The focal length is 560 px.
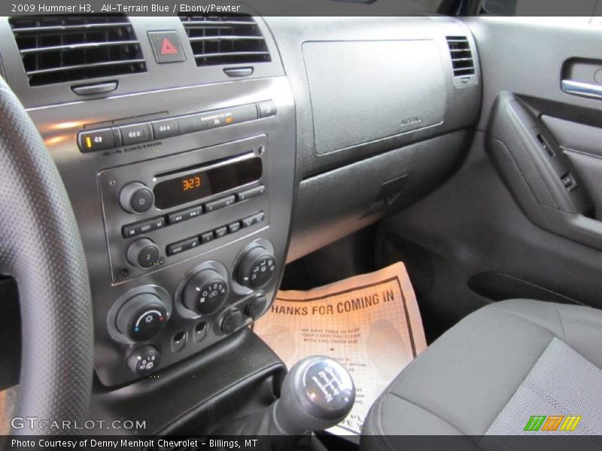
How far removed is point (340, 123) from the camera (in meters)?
0.87

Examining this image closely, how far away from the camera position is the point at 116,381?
685mm

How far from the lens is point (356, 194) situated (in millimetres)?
1000

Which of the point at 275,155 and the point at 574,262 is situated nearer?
the point at 275,155

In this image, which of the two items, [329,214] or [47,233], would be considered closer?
[47,233]

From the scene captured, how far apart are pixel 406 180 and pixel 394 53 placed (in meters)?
0.26

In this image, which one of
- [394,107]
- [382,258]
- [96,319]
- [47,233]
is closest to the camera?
[47,233]

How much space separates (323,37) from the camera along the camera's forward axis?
2.81 feet

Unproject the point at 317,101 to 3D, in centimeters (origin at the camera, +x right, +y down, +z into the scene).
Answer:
(2, -18, 82)

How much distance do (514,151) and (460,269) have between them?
0.29 m

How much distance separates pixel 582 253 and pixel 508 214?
16cm

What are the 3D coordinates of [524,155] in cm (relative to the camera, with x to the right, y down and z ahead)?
(44, -14, 109)

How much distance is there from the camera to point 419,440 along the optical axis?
67 cm

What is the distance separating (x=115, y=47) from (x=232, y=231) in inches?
10.0

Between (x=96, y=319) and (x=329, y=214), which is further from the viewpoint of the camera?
(x=329, y=214)

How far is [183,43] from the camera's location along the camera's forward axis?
649mm

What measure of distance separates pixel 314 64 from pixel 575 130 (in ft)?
1.80

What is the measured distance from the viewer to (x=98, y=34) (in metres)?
0.59

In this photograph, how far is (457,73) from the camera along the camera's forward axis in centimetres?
108

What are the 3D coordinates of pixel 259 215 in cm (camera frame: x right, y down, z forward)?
(-6, -1, 75)

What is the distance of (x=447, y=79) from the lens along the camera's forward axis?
1.05m

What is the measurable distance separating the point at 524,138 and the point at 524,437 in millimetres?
612

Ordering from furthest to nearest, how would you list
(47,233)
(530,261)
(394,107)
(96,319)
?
(530,261) > (394,107) > (96,319) > (47,233)
